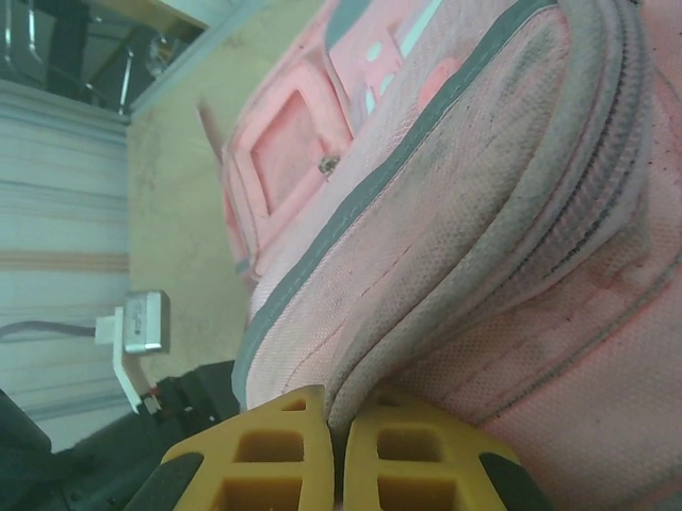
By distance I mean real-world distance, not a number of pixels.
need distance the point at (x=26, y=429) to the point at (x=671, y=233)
291 millimetres
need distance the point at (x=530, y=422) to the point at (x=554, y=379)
9 millimetres
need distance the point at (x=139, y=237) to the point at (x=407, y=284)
678 millimetres
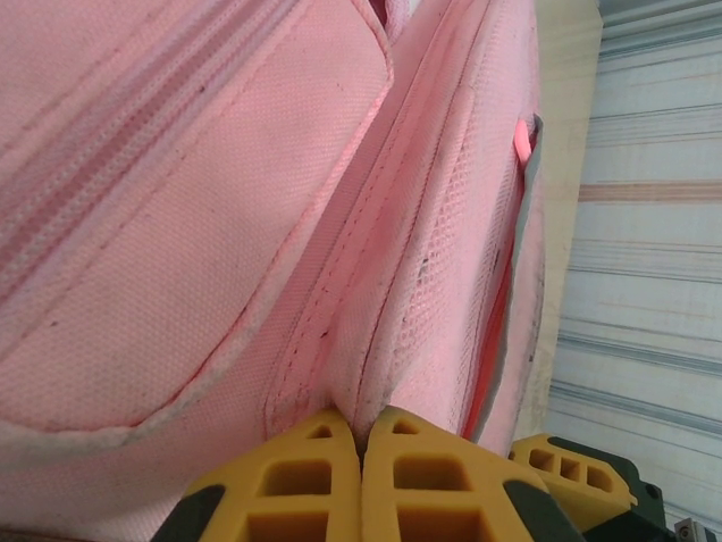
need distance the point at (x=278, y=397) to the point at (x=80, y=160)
58 millimetres
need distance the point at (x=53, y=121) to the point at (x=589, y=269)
694 millimetres
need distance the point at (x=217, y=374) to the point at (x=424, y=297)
43 millimetres
